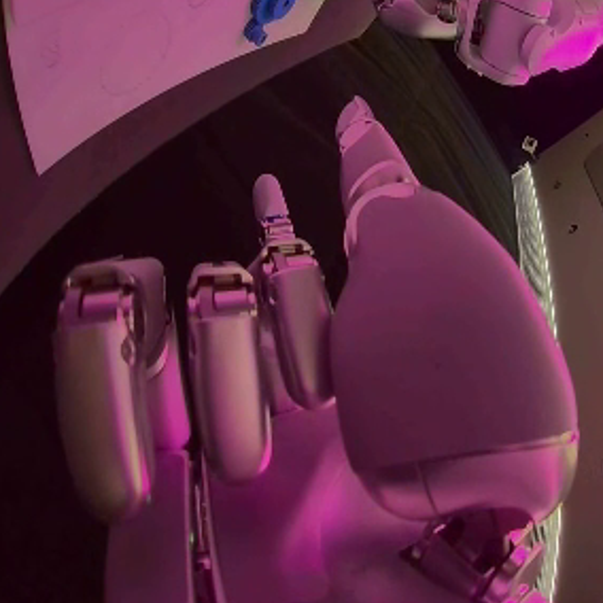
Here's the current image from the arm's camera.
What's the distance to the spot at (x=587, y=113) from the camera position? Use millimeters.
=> I'd say 1436 mm.
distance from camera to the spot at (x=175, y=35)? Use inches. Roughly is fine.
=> About 7 in.
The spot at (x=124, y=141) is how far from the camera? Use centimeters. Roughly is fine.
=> Its depth is about 24 cm.
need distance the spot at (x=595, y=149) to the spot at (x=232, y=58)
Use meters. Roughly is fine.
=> ~2.58 m
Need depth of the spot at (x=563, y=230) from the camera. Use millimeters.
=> Somewhere near 1327 mm.
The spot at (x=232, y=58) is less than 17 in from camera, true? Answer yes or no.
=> Yes.
